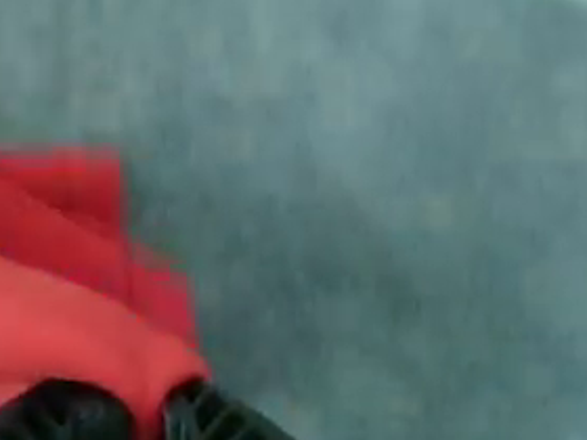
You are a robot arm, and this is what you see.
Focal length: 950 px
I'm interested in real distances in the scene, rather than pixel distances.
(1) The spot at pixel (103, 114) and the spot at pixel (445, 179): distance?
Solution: 12 centimetres
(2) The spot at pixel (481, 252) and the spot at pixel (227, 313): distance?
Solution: 10 centimetres
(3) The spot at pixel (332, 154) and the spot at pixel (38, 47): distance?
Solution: 11 centimetres
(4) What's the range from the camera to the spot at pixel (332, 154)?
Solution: 34 centimetres
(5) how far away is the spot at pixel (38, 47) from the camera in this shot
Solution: 32 centimetres
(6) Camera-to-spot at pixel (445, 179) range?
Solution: 35 centimetres
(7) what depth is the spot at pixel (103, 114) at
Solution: 32 centimetres
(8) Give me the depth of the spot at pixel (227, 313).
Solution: 32 centimetres
